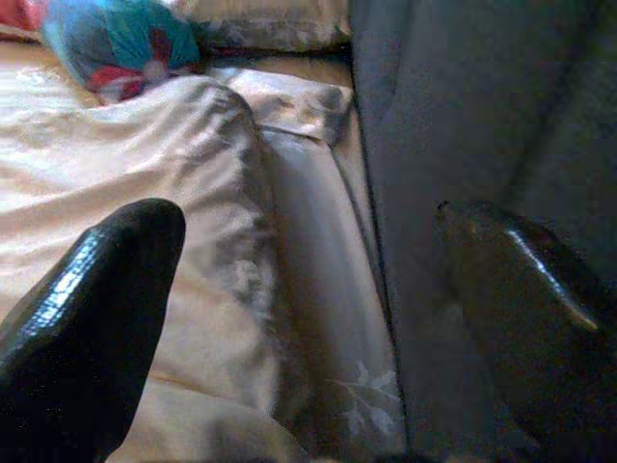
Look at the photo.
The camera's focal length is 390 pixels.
In terms of distance to the camera, between the spot at (326, 234) and the spot at (607, 211) the larger belongs to the spot at (326, 234).
Comparing the spot at (222, 191) and the spot at (431, 113), the more distant object is the spot at (222, 191).
Relative to the camera, the spot at (290, 26) sits at a depth of 75.5cm.
Of the spot at (222, 318) and the spot at (534, 197), the one farther from the camera is the spot at (222, 318).
